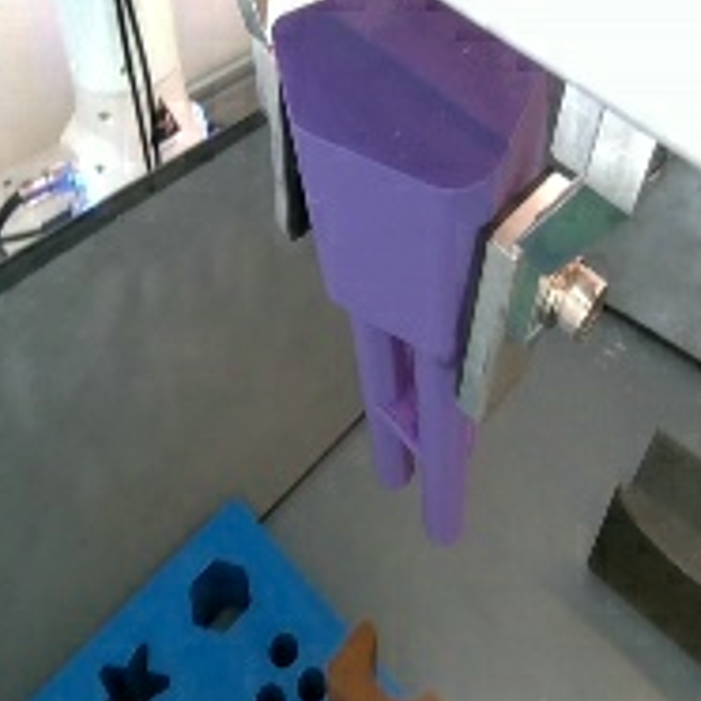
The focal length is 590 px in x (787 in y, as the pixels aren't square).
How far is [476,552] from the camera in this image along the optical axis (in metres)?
0.464

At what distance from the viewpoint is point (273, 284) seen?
1.649 feet

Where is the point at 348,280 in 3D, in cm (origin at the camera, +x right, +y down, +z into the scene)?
(0.0, -1.3, 15.0)

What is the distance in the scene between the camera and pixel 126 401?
431 mm

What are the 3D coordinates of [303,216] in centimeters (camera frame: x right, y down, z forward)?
(-1.2, -2.6, 15.8)

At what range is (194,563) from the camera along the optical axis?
404 mm

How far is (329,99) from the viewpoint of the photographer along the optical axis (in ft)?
0.411

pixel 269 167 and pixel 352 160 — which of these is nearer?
pixel 352 160

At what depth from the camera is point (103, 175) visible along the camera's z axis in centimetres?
62.3

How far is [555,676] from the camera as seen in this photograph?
0.406 m

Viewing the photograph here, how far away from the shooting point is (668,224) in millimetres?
597

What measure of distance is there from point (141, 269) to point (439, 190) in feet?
1.235

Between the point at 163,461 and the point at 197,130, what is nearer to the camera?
the point at 163,461

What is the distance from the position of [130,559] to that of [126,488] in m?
0.039

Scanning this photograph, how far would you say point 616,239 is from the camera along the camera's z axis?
2.042ft

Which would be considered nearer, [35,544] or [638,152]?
[638,152]

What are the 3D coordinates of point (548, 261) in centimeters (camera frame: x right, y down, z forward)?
(3.9, -1.3, 11.8)

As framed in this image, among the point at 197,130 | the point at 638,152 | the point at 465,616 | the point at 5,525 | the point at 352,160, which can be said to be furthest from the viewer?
the point at 197,130

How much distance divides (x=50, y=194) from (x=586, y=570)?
0.628 m

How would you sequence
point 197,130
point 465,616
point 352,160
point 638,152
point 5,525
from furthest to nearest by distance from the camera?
point 197,130, point 465,616, point 5,525, point 352,160, point 638,152

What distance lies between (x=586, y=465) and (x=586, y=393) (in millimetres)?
67

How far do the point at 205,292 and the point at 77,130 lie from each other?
27.1 centimetres
